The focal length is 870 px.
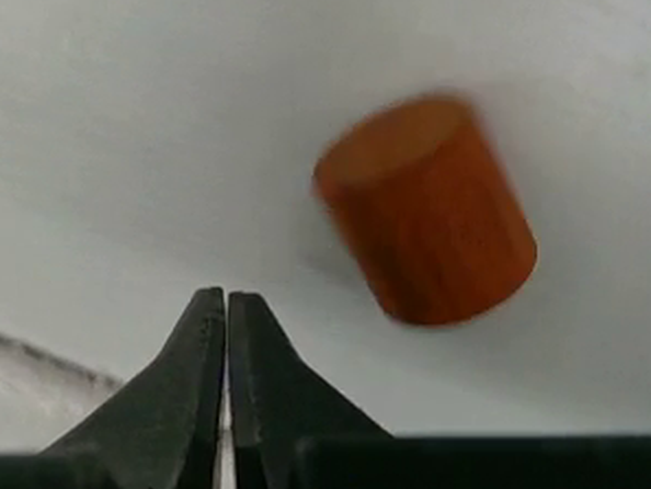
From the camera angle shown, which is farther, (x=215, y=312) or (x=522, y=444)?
(x=215, y=312)

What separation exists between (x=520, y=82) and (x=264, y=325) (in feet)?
0.20

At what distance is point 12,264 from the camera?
0.563ft

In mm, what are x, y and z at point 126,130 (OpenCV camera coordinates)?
(-36, -21, 154)

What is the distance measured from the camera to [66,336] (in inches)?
7.08

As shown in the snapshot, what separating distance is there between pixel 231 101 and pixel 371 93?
24 millimetres

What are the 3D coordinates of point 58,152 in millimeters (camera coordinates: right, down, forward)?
(-50, -17, 157)

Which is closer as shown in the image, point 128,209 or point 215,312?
point 215,312

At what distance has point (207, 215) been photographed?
162 millimetres

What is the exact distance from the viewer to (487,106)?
14.8 centimetres

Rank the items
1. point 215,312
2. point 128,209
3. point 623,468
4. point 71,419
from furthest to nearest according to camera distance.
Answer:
1. point 71,419
2. point 128,209
3. point 215,312
4. point 623,468

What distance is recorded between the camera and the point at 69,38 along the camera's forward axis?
0.15 m

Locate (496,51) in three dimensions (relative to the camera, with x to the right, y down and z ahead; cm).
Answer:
(2.8, -3.2, 14.3)

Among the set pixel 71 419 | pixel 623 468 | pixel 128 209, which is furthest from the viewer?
pixel 71 419

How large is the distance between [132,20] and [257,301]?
5.2cm

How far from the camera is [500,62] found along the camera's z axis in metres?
0.14

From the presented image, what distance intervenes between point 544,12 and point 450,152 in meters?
0.03

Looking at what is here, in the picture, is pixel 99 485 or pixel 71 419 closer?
pixel 99 485

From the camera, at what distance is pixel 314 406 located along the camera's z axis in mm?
94

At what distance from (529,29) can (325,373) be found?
0.258 ft

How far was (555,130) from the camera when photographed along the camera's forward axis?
14.9 cm

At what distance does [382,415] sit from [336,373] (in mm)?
14

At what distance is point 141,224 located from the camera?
0.538ft
